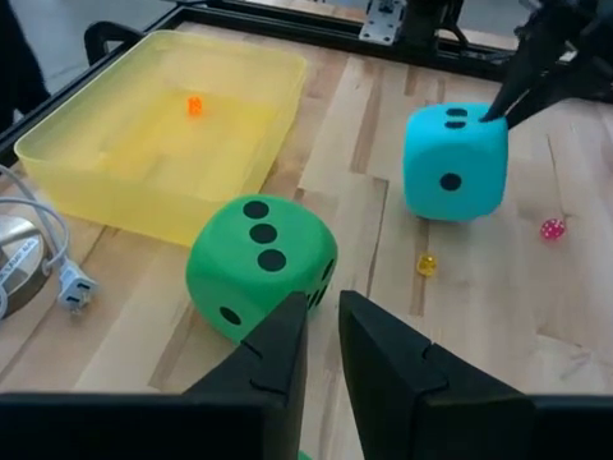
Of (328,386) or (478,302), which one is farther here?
(478,302)

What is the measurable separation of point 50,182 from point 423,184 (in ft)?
0.98

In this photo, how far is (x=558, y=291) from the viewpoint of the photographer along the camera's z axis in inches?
13.81

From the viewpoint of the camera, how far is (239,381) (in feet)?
0.20

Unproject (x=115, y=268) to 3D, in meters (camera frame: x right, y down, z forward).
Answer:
(-0.150, 0.030, 0.316)

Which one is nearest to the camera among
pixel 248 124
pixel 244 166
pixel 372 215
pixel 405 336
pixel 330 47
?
pixel 405 336

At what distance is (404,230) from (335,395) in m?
0.17

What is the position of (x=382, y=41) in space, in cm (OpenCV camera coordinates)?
(11.0, -27.5, 61.0)

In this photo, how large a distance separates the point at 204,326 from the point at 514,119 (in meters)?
0.29

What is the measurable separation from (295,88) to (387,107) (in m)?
0.14

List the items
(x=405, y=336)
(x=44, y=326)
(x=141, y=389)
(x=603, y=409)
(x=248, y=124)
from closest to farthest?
1. (x=603, y=409)
2. (x=405, y=336)
3. (x=141, y=389)
4. (x=44, y=326)
5. (x=248, y=124)

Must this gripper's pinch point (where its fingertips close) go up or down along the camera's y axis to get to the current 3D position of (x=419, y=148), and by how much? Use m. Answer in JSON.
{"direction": "up", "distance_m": 0.085}

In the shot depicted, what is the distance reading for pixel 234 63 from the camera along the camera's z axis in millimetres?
476

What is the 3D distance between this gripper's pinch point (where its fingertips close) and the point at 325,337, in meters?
0.20

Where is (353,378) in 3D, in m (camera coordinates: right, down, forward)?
(0.010, 0.033, 0.092)

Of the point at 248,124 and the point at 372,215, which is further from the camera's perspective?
the point at 248,124

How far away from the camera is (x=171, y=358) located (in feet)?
0.90

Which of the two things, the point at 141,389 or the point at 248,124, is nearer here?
the point at 141,389

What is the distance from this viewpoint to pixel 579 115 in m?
0.56

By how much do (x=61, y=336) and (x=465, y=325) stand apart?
11.49 inches

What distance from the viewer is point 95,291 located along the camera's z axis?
30.0 cm

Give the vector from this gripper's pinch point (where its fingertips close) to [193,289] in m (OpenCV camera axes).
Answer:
(-0.077, 0.018, 0.152)

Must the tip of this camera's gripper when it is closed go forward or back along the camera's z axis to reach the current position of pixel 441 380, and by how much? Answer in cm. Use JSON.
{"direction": "back", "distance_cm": 4.7}

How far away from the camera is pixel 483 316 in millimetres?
326

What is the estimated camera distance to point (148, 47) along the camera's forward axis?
0.46 metres

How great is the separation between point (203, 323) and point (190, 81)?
329 millimetres

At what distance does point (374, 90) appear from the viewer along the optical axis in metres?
0.55
